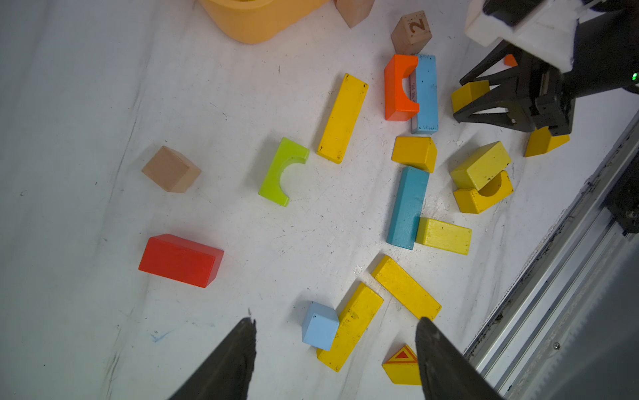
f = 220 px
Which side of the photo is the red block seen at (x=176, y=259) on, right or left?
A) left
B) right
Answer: A
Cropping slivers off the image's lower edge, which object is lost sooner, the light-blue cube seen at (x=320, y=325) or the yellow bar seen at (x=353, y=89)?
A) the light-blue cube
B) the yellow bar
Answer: A
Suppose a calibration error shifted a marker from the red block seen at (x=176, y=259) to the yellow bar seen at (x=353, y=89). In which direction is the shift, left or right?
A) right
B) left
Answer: A
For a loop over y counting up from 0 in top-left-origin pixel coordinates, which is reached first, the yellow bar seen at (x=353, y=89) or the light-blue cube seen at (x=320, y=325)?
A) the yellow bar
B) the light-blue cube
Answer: A
